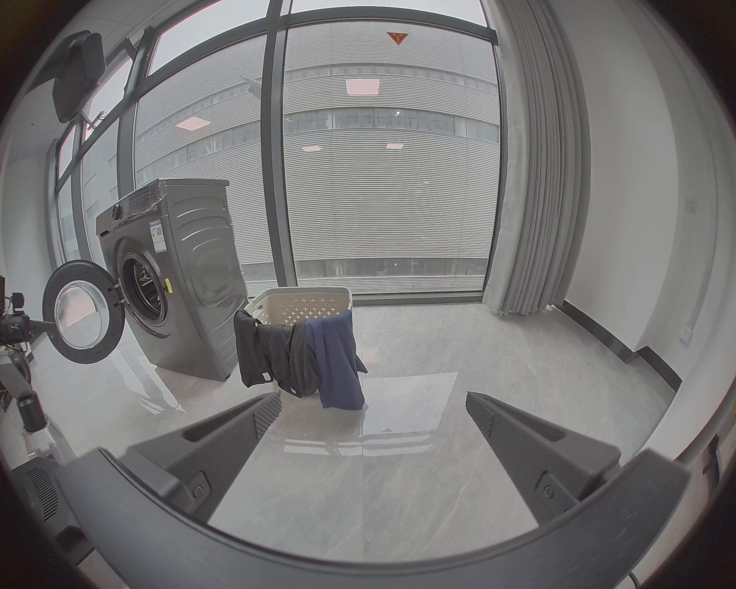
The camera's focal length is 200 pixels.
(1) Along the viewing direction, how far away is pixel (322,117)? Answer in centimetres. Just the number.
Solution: 92.8
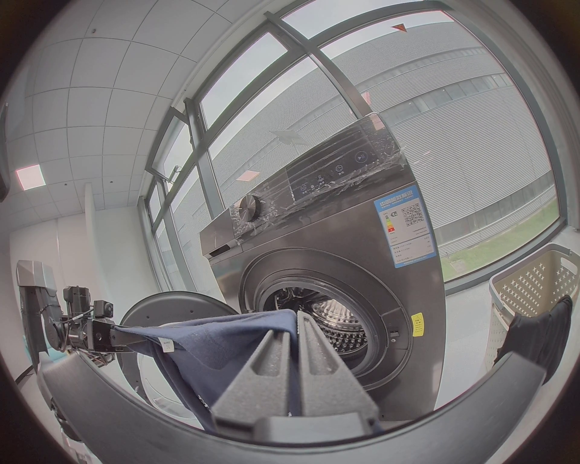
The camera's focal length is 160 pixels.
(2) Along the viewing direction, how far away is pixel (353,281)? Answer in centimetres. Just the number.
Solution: 26.0
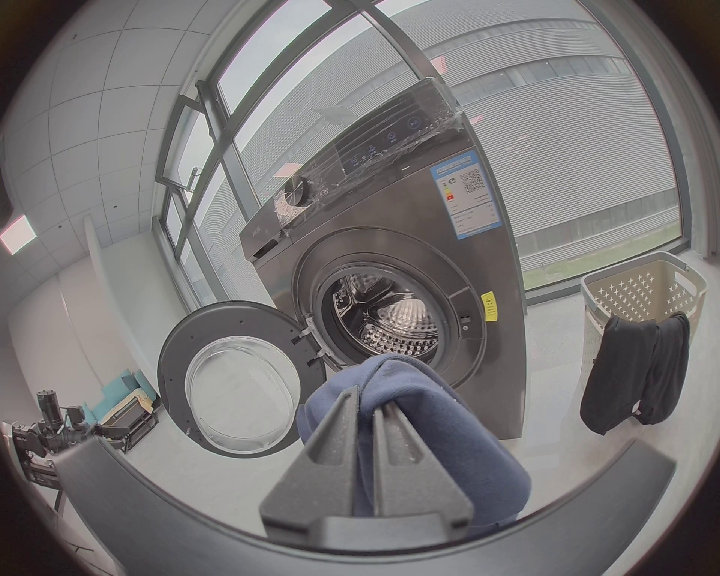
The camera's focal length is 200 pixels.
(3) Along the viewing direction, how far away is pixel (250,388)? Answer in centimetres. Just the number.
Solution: 41.1
